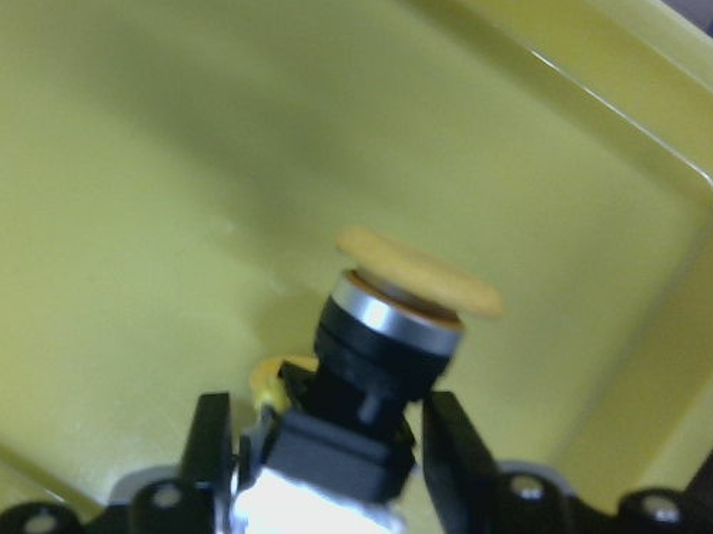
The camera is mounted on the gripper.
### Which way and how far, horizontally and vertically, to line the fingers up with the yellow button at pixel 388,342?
1.1 cm right, 2.9 cm up

